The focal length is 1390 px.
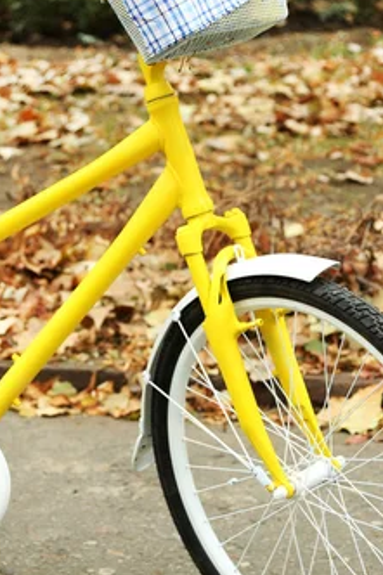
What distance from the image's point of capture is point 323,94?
6213 millimetres

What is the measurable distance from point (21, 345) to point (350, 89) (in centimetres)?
285

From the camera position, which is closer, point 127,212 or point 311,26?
point 127,212

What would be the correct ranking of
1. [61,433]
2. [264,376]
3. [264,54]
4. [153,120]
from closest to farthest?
[153,120]
[264,376]
[61,433]
[264,54]

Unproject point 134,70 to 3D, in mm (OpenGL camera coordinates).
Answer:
(-293, 1114, -7088)

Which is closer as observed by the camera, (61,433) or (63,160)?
(61,433)

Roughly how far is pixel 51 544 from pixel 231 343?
843 mm

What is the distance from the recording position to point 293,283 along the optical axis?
2.40 metres

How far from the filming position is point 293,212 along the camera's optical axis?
474cm

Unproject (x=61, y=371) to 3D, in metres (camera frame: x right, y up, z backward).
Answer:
(-0.36, -0.23, -3.90)

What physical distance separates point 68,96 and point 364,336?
4.41m

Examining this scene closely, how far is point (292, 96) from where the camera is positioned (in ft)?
20.4

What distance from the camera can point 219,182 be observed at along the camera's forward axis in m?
5.19

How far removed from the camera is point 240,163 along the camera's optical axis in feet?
17.7

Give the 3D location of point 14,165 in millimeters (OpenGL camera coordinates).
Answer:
(-702, 485, -5514)

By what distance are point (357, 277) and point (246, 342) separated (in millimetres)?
1360

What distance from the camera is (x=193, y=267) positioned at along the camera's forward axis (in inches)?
97.6

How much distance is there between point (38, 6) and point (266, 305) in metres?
6.02

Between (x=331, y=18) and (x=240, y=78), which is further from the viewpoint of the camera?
(x=331, y=18)

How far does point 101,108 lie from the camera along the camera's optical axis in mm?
6360

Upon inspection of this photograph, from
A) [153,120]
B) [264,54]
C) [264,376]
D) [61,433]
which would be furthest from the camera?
[264,54]

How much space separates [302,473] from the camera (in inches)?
99.9

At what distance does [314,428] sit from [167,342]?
0.32m
